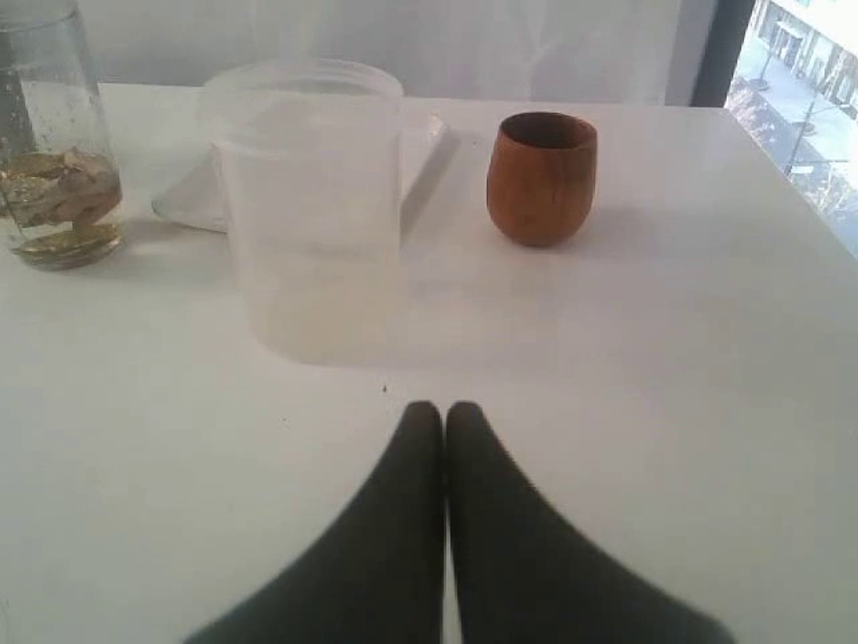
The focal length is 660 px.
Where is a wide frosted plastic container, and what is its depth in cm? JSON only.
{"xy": [302, 133], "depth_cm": 31.0}
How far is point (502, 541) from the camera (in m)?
0.074
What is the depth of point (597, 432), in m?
0.335
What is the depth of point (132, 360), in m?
0.370
